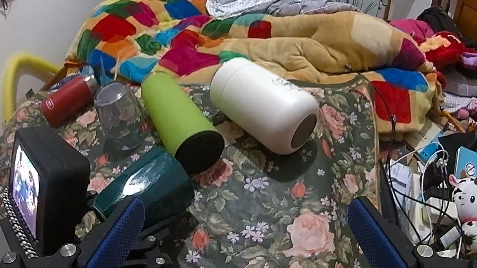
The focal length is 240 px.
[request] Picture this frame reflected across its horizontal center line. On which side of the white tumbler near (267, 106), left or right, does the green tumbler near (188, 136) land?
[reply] left
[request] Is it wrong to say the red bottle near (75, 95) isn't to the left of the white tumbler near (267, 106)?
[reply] yes
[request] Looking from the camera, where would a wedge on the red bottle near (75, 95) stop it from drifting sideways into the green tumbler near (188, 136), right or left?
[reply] right
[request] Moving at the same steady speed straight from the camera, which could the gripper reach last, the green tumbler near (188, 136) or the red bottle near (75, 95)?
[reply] the red bottle
